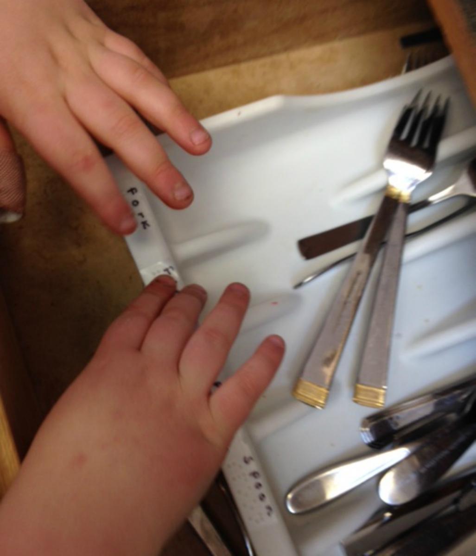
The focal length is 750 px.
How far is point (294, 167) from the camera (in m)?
0.457
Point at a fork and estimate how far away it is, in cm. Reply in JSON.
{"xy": [395, 202], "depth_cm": 43.8}
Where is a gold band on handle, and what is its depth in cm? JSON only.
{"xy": [311, 394], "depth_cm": 41.1}
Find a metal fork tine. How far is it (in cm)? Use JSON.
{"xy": [438, 127], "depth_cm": 44.6}
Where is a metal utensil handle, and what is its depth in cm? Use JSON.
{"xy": [343, 313], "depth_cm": 42.1}
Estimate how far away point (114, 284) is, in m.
0.435
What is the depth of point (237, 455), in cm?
38.9
